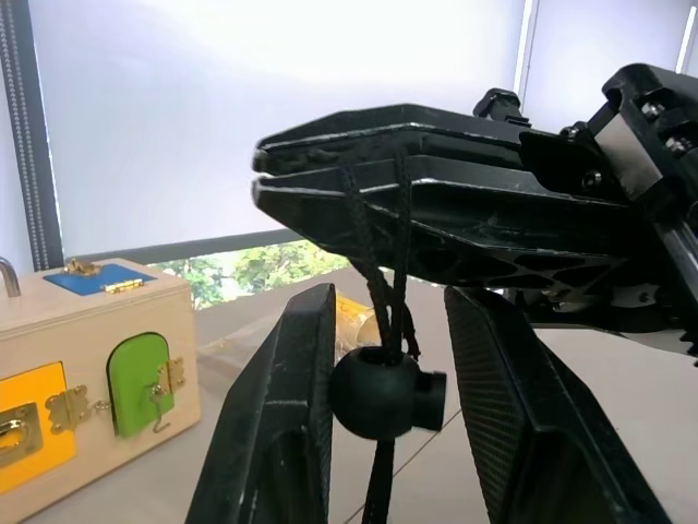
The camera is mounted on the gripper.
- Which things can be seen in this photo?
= In view are black gripper jaws, a black cord with a round toggle, a wooden box with colourful doors and metal latches, a pale tabletop, window blinds and some green foliage outside.
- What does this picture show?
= Black robotic gripper jaws are around a black cord with a round toggle, which hangs from another black gripper above a pale surface, with a wooden latch box and windows with lowered blinds behind.
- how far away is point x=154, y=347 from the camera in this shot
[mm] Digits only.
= 324
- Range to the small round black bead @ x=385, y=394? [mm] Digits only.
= 81
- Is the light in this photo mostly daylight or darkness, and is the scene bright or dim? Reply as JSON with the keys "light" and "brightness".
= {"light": "daylight", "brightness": "bright"}
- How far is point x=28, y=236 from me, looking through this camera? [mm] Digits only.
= 601
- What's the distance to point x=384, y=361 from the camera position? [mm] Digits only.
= 86
